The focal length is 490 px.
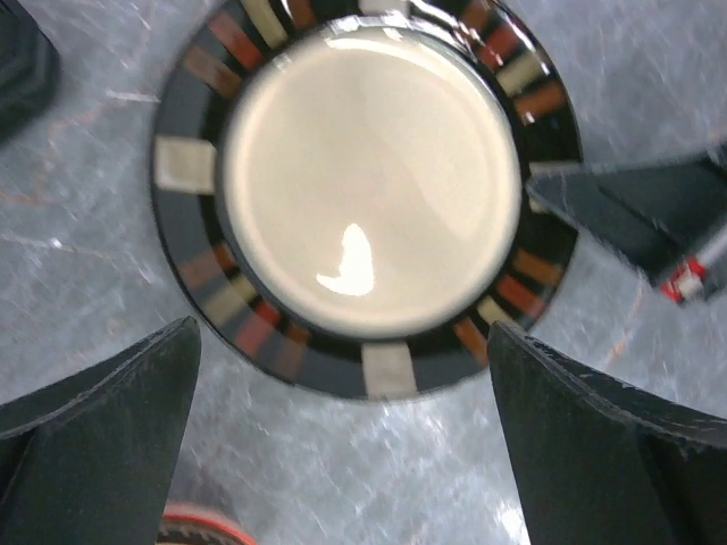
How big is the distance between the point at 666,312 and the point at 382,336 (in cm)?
20.3

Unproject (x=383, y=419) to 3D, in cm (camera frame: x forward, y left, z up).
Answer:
(27.4, -1.1, -8.2)

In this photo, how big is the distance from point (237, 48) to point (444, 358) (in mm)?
185

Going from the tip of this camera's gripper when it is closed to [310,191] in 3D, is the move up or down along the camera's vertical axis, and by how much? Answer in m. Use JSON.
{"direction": "up", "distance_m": 0.061}

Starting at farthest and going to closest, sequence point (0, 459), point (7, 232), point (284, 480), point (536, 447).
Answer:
point (284, 480) → point (7, 232) → point (536, 447) → point (0, 459)

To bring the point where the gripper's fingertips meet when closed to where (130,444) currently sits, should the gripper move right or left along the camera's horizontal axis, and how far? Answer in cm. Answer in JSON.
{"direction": "left", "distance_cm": 4.3}

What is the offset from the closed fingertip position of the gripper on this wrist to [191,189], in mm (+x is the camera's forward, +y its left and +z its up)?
(78, 75, 58)

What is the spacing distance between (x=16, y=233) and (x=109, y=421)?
0.591 ft

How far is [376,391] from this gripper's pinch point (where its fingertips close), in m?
0.104

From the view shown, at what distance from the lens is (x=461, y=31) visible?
0.259 m

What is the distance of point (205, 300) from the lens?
0.225 meters

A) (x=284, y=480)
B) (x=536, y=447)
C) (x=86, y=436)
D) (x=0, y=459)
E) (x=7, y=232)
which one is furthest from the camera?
(x=284, y=480)

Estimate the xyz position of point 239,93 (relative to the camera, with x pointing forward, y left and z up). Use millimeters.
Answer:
(237, 61, 87)

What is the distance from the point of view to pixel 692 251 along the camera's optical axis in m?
0.220

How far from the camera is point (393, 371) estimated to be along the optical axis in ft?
0.822

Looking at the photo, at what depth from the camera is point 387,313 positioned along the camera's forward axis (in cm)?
26.3

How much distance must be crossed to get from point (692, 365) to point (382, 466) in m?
0.226

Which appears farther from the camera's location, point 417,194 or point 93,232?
point 417,194

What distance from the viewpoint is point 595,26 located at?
0.311m

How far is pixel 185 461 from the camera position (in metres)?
0.245

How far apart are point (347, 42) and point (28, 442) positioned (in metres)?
0.236

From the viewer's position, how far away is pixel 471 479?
0.953 feet

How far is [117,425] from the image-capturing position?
3.69 inches

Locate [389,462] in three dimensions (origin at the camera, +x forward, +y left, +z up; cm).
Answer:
(27.6, -1.4, -10.7)

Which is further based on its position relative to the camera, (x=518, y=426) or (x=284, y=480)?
(x=284, y=480)

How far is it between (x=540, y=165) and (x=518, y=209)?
27mm

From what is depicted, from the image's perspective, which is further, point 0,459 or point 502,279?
point 502,279
